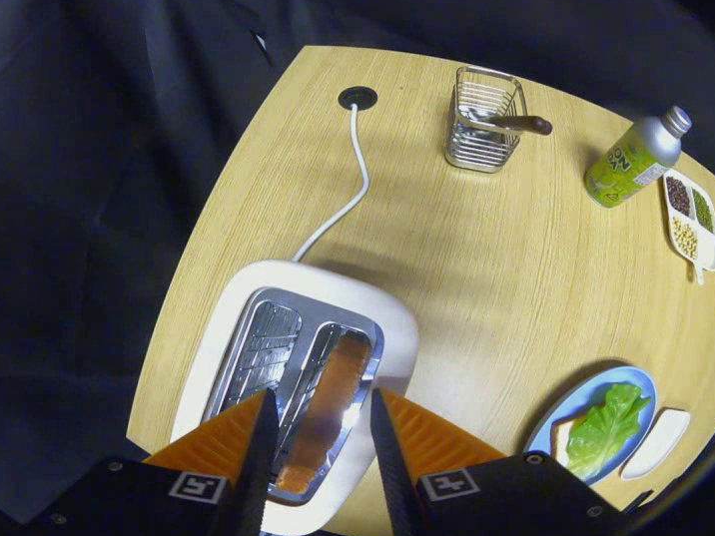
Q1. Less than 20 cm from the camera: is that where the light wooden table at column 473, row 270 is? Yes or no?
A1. no

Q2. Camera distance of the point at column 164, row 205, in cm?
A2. It's about 75.8 cm away.

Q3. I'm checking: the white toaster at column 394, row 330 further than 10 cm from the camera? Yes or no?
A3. yes

